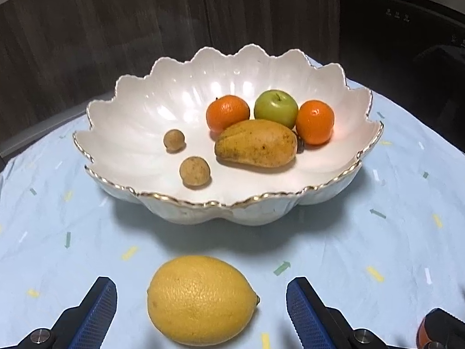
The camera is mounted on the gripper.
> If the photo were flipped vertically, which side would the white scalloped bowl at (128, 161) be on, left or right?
left
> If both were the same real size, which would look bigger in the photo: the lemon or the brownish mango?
the lemon
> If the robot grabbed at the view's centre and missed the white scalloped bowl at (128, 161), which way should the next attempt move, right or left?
left
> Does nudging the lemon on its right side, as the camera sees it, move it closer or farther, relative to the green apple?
farther
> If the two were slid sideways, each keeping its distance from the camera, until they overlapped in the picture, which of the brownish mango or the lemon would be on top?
the lemon
